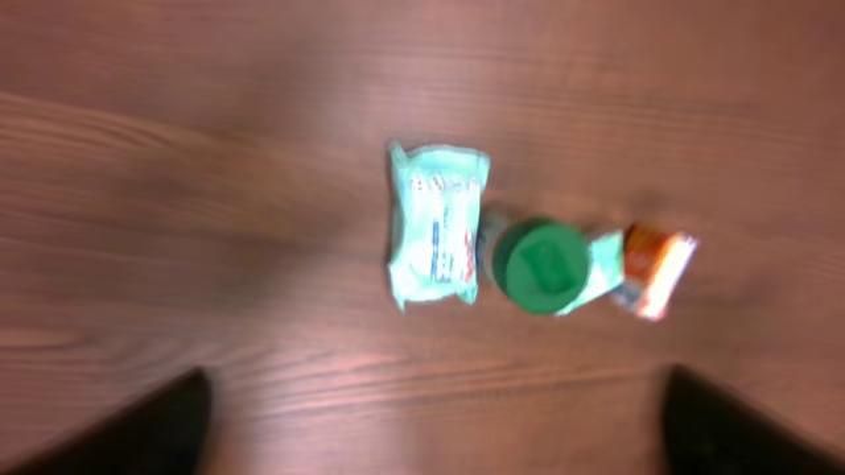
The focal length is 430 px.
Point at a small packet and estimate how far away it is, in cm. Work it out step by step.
Pixel: (441, 172)
Endpoints: (438, 299), (439, 146)
Size in the image = sqrt((439 - 438)^2 + (299 - 146)^2) = 153 px
True size: about 12.3 cm
Distance = focal length * true size / size in the image = 430 * 12.3 / 153 = 34.6 cm
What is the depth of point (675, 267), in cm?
36.3
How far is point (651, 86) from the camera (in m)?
0.375
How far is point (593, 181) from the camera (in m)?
0.384
